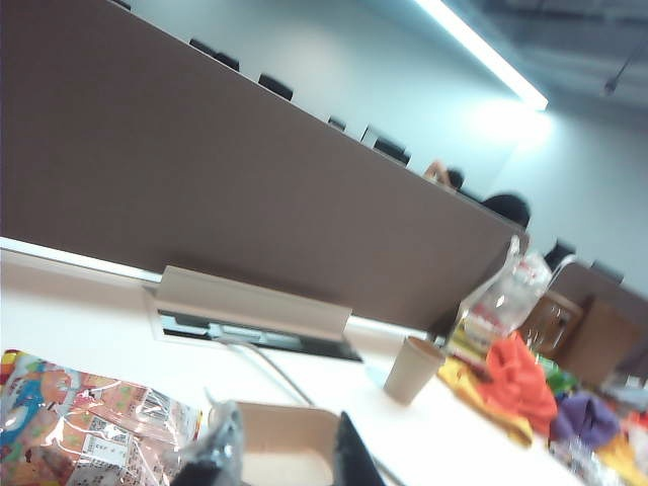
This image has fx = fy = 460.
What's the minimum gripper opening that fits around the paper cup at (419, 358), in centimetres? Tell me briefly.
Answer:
The paper cup at (419, 358) is approximately 6.2 centimetres in width.
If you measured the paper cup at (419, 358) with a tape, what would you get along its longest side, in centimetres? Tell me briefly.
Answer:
The maximum extent of the paper cup at (419, 358) is roughly 11.2 centimetres.
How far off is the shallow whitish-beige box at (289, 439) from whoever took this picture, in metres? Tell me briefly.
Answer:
Along the camera's viewing axis, the shallow whitish-beige box at (289, 439) is 0.525 metres out.
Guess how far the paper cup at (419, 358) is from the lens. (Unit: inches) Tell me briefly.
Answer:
The distance between the lens and the paper cup at (419, 358) is 28.9 inches.
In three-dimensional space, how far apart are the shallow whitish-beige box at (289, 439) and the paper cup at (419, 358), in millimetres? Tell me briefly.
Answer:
Straight-line distance, the shallow whitish-beige box at (289, 439) to the paper cup at (419, 358): 283 millimetres.
